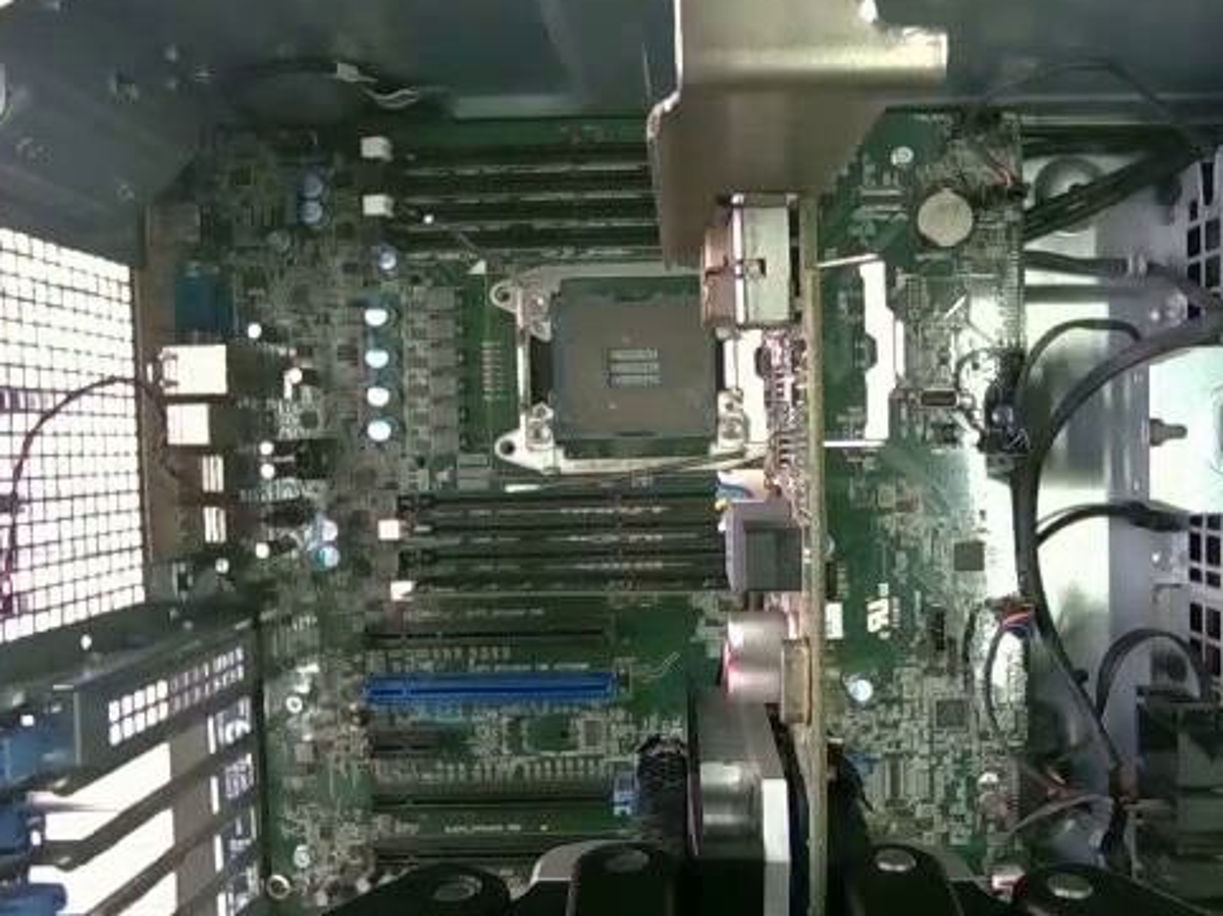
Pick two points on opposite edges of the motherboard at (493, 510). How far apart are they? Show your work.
True size ≈ 29.7 cm
Endpoints: (170, 530), (998, 481)
Size in pixels = √((998 - 170)² + (530 - 481)²) = 829 px
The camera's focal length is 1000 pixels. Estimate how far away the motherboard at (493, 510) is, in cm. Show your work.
Depth = focal length × true size / size in pixels = 1000 × 29.7 / 829 = 35.8 cm
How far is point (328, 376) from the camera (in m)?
0.366
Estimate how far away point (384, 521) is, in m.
0.349
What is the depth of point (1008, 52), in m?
0.311
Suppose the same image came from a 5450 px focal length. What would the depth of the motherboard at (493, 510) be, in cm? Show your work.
Depth = focal length × true size / size in pixels = 5450 × 29.7 / 829 = 195.3 cm
